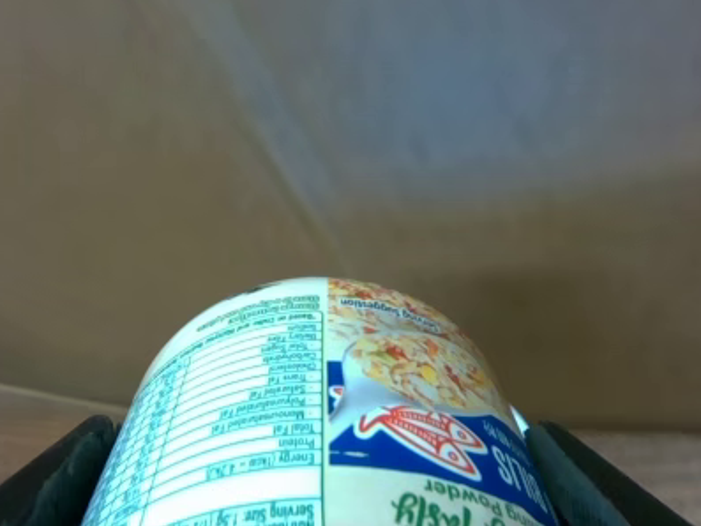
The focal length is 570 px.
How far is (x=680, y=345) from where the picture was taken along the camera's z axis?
19.8cm

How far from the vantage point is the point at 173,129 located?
0.640 feet

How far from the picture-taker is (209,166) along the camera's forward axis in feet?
0.67

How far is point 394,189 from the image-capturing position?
18.7cm

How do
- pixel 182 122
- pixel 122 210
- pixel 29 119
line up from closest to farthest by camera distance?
pixel 182 122 → pixel 29 119 → pixel 122 210

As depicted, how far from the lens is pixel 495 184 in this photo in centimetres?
17.5

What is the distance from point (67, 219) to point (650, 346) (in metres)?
0.24

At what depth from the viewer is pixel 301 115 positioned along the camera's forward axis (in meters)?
0.18

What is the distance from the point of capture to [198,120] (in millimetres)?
189

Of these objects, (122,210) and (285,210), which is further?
(122,210)

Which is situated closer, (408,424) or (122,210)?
(408,424)

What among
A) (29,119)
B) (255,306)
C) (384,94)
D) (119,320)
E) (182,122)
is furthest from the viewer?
(119,320)

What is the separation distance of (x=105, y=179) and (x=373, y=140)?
0.12m

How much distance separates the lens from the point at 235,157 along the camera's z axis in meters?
0.20

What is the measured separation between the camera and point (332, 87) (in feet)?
0.55

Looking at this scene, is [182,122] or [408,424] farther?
[182,122]

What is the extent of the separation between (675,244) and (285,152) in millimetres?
123

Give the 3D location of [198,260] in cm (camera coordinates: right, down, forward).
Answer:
(-6.5, -0.1, 24.4)

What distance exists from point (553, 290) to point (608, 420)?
0.248 feet

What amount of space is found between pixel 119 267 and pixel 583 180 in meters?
0.20

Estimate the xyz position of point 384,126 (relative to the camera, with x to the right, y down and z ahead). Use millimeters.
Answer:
(10, -41, 171)

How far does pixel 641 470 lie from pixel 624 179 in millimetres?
117

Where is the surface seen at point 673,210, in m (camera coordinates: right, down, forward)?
(0.092, -0.015, 0.164)
